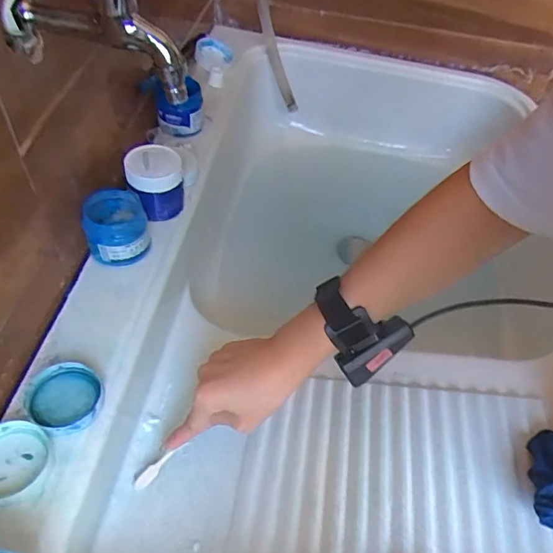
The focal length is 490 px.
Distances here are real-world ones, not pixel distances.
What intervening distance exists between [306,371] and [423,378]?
162 millimetres

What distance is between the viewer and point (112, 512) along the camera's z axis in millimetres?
420

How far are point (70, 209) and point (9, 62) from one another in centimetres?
14.4

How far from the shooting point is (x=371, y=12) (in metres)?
0.856

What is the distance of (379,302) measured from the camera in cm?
37.7

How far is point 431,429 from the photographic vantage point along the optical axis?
0.463 meters

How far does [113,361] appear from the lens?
1.412 feet

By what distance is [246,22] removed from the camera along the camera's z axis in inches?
38.02

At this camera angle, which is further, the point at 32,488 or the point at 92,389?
the point at 92,389

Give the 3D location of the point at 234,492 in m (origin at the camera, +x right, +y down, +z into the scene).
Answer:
(-0.037, 0.191, 0.435)

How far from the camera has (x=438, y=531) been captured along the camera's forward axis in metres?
0.398

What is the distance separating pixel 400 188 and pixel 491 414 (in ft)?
1.973

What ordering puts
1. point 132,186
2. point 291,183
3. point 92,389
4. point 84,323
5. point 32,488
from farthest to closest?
point 291,183 > point 132,186 > point 84,323 > point 92,389 > point 32,488

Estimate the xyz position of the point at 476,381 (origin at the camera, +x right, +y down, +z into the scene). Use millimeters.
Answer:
(204, 108, 493)

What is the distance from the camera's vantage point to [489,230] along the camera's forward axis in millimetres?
347

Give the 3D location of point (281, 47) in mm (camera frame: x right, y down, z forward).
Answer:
(11, -406, 890)

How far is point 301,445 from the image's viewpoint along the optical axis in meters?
0.458

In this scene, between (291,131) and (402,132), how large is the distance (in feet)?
0.691

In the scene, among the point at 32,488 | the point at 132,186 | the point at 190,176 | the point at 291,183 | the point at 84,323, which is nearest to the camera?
the point at 32,488

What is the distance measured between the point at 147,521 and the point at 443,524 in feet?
0.818

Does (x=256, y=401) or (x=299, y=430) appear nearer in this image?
(x=256, y=401)

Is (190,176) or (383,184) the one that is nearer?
(190,176)

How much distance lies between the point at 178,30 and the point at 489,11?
0.535 metres
